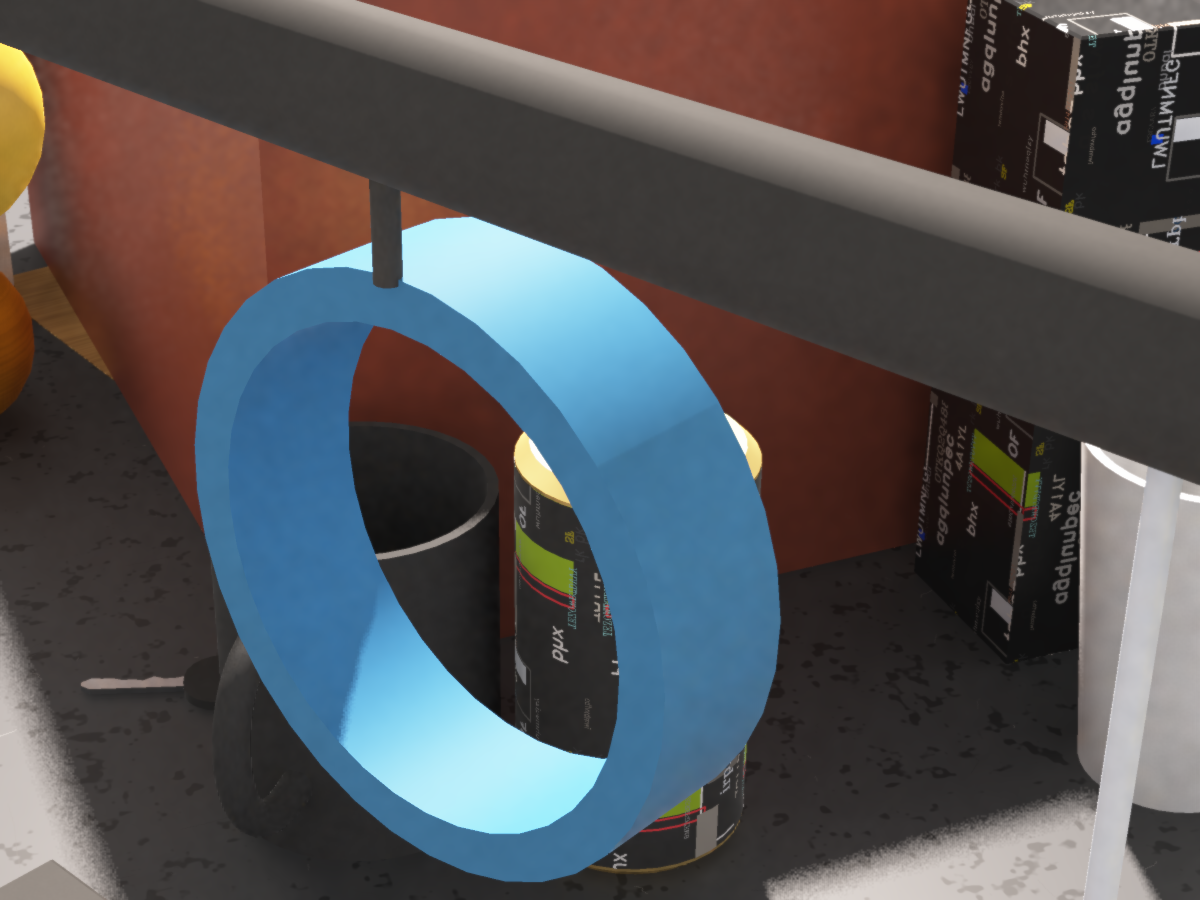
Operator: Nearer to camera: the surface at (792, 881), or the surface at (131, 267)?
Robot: The surface at (792, 881)
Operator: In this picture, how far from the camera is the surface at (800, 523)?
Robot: 747 millimeters
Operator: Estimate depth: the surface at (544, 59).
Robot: 248 millimeters
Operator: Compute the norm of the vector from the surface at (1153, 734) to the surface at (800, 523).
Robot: 162 millimeters
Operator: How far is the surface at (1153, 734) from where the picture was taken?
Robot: 624 millimeters
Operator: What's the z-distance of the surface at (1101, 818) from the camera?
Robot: 226 millimeters
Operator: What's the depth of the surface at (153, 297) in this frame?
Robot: 777 millimeters
